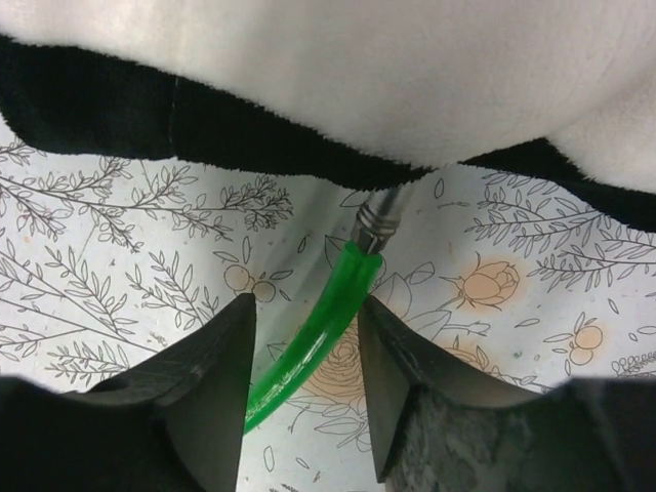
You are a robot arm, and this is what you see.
How long would a straight line from the striped cloth seen at <280, 63> to point <136, 154> be? Answer in centimeters. No need to be exact.
5 centimeters.
How long would a straight line from point <636, 182> to point <567, 121> be? Answer in centimeters. No need to be exact.
4 centimeters.
How long would a straight line from point <109, 363> to point <289, 298> be? Answer in centimeters. No need to be exact.
7 centimeters.
How long would a straight line from point <127, 227> to point <419, 295> be? Answer in centimeters. No need to be exact.
10 centimeters.
